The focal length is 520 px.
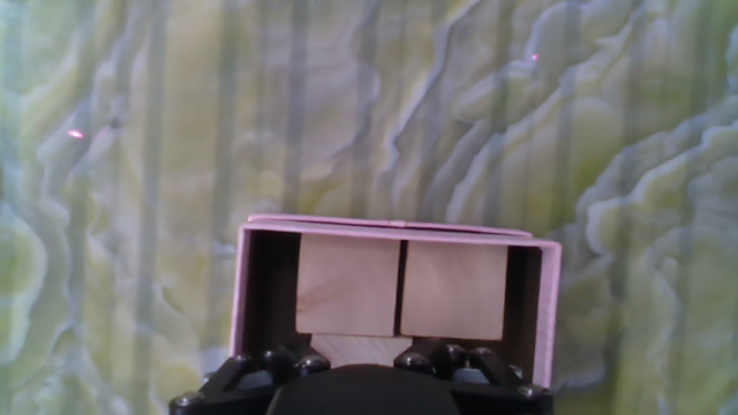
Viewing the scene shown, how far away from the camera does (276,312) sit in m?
0.275

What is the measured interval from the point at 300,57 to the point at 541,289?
0.183 m

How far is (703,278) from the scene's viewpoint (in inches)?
12.53

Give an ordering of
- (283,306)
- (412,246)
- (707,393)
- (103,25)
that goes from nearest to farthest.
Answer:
1. (412,246)
2. (283,306)
3. (103,25)
4. (707,393)

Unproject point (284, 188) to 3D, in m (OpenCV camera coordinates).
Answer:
(-0.052, -0.008, 0.305)

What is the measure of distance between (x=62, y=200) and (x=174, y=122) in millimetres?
77

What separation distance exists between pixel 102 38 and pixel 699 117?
352 mm

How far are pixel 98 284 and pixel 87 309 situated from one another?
16mm

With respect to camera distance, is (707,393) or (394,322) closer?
(394,322)

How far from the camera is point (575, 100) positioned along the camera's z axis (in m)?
0.310

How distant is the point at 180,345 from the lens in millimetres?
305

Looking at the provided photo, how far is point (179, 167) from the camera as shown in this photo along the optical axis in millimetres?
301

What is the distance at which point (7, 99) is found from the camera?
295 millimetres

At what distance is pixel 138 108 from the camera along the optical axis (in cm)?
29.9

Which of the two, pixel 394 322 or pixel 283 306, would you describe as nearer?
pixel 394 322

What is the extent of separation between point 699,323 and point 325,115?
0.850 ft

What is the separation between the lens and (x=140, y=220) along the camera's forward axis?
0.301m

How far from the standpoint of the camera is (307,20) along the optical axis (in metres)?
0.302

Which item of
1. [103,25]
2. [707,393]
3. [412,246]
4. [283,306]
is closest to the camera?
[412,246]

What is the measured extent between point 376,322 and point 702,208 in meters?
0.216

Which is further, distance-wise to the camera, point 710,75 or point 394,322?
point 710,75

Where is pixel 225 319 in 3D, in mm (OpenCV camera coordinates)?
(-86, 69, 306)

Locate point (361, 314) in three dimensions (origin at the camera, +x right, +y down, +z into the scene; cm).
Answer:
(-0.5, 5.3, 24.9)
